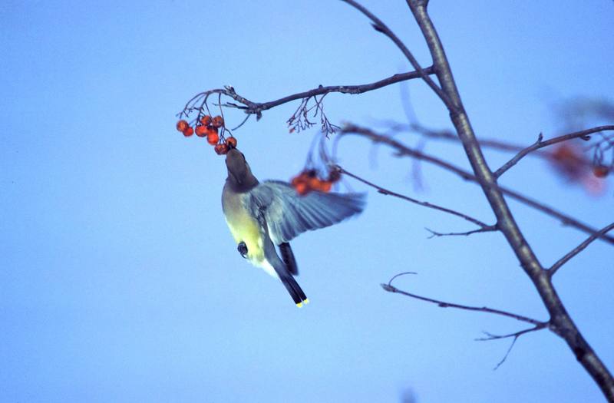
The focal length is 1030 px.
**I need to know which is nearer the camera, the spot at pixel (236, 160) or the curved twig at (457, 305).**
The curved twig at (457, 305) sits closer.

